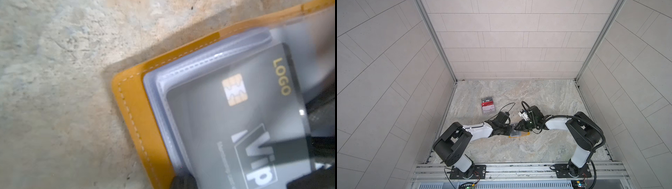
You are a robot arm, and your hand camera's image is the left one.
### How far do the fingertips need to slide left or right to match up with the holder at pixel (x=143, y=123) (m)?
Left 0.016 metres.

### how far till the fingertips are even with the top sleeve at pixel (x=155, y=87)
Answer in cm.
0.9 centimetres.

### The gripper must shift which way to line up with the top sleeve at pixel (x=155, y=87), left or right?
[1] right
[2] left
2

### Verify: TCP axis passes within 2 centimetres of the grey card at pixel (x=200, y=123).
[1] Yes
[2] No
2

